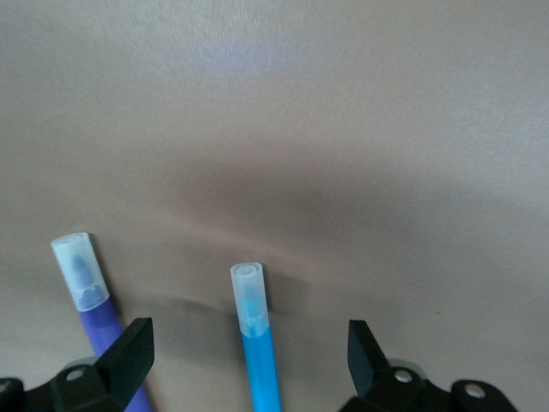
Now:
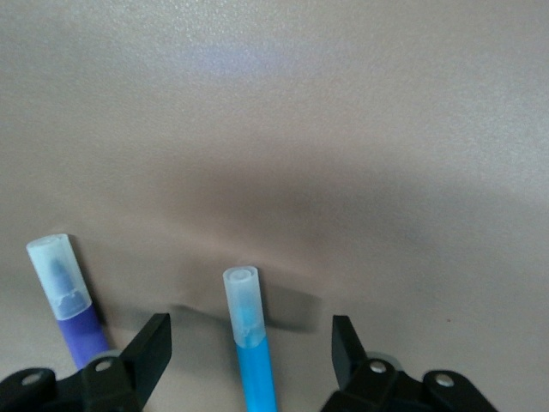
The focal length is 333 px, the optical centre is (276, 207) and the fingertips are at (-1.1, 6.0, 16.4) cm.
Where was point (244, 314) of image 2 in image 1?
[249, 306]
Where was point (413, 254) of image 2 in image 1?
[405, 251]
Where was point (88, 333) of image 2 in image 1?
[105, 325]
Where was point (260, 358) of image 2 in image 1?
[264, 346]
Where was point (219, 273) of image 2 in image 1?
[226, 267]
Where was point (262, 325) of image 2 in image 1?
[266, 316]
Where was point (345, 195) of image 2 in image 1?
[342, 197]
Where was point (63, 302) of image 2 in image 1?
[83, 295]
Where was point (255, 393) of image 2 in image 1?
[259, 379]
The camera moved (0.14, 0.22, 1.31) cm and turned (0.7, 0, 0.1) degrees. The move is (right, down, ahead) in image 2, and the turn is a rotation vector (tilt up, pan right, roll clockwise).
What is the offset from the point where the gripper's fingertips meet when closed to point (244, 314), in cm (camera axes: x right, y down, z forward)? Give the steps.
Match in image 1: (249, 306)
Lens distortion: small
Without the rotation = (249, 306) rotated by (-0.7, 0, -0.1) degrees = (249, 310)
Disparity in x = 249 − 244 = 5 px, too small to triangulate
Depth by eye ≈ 15.1 cm
Right of the camera = (x − centre x) × depth ÷ focal length = (244 − 276) × 15.1 ÷ 333 = -1.5 cm
Down from the camera = (y − centre y) × depth ÷ focal length = (314 − 207) × 15.1 ÷ 333 = 4.9 cm
From the fingertips = (right, down, depth) − fingertips = (-1.5, 4.9, 15.1) − (-1.1, 6.0, 16.4) = (-0.4, -1.1, -1.3) cm
Between the fingers? maybe
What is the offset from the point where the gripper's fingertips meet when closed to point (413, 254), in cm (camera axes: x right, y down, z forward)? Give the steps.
Match in image 1: (405, 251)
Lens distortion: small
Without the rotation = (405, 251) rotated by (-0.7, 0, -0.1) degrees = (405, 255)
Disparity in x = 405 − 413 = -8 px, too small to triangulate
Depth by eye ≈ 15.3 cm
Right of the camera = (x − centre x) × depth ÷ focal length = (413 − 276) × 15.3 ÷ 333 = 6.3 cm
Down from the camera = (y − centre y) × depth ÷ focal length = (254 − 207) × 15.3 ÷ 333 = 2.2 cm
From the fingertips = (right, down, depth) − fingertips = (6.3, 2.2, 15.3) − (-1.1, 6.0, 16.4) = (7.4, -3.8, -1.1) cm
Between the fingers? no
